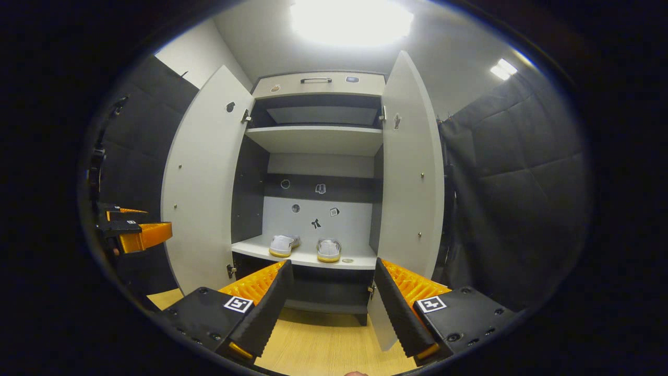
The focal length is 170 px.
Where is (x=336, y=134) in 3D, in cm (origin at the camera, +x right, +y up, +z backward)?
(0.5, 21.9, -53.0)

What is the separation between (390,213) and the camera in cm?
36.2

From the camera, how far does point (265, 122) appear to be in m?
0.618

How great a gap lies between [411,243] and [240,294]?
0.789ft

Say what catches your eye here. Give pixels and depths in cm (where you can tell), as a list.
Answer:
- shoe cabinet (318,141): 59.3 cm
- wood floor (323,344)

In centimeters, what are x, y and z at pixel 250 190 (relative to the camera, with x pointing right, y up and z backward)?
(-32.5, 0.6, -58.7)

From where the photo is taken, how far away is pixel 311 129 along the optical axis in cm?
50.6

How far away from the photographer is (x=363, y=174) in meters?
0.722

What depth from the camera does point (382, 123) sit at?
0.489 metres

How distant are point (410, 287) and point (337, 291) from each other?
556mm

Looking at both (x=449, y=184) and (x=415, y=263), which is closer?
(x=415, y=263)

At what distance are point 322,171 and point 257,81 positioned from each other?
22.77 inches

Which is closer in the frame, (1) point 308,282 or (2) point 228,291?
(2) point 228,291

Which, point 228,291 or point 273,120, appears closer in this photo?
point 228,291

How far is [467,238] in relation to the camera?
0.750 metres

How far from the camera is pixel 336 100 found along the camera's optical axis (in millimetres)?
547

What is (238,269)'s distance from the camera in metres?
0.446

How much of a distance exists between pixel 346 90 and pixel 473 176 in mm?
895
